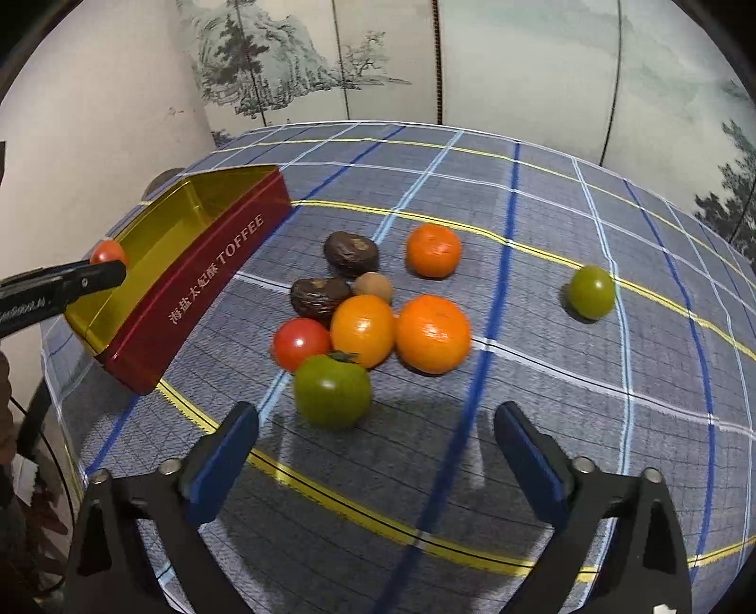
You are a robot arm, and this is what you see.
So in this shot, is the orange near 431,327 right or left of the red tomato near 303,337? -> Right
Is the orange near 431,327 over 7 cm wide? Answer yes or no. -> No
